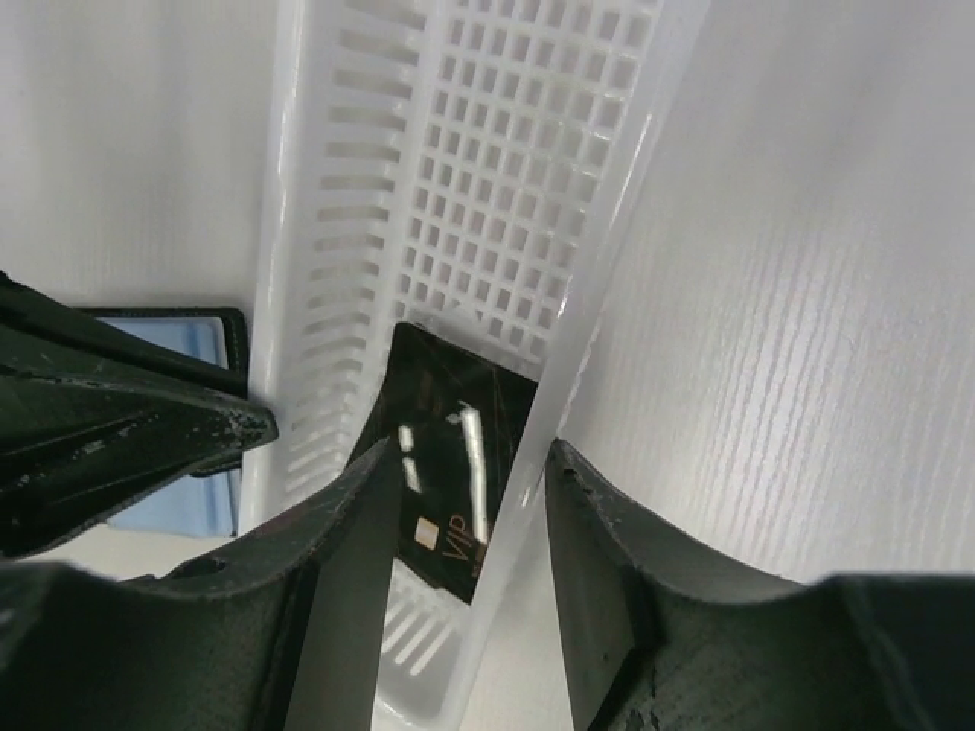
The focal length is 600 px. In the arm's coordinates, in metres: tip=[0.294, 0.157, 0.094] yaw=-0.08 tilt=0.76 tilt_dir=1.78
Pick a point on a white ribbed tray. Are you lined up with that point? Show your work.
White ribbed tray: pixel (459, 151)
Going straight down, the gripper lands at: (511, 413)
Error right in the picture ≈ -0.025 m
Error up in the picture ≈ 0.087 m
Picture right, in the arm's axes = (cos(yaw), sin(yaw)) = (cos(-0.08), sin(-0.08)) = (0.997, -0.080)
Picture up, in the arm's axes = (-sin(yaw), cos(yaw)) = (0.080, 0.997)
Move = error right × picture right + error up × picture up = -0.025 × (0.997, -0.080) + 0.087 × (0.080, 0.997) = (-0.018, 0.089) m
Target = tip + move = (0.294, 0.157) + (-0.018, 0.089) = (0.276, 0.246) m
Length of the move = √((-0.018)² + 0.089²) = 0.091 m
Lined up (within 0.02 m)? 0.091 ≥ 0.02, so no
